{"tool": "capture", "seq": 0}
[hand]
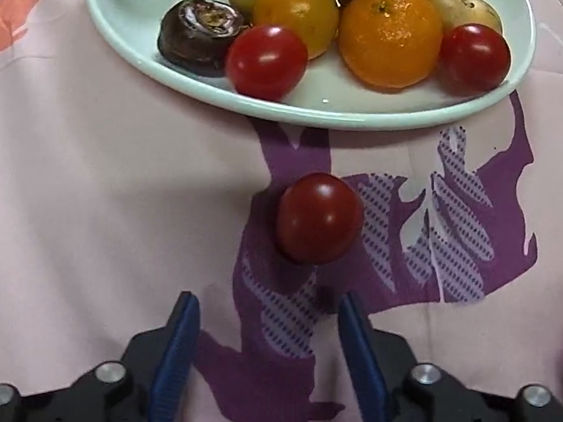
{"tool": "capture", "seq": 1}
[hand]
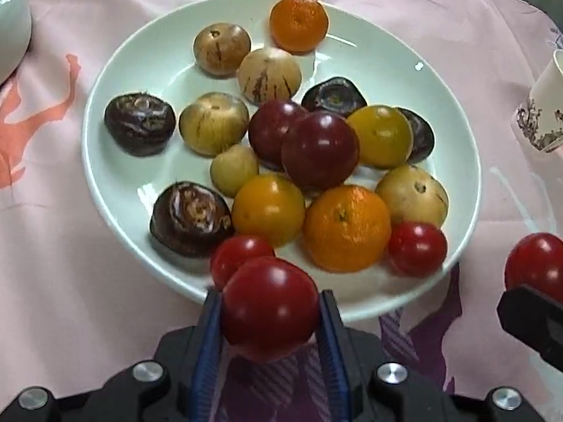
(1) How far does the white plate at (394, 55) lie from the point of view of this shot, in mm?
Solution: 283 mm
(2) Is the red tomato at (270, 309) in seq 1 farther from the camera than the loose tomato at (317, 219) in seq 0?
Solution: no
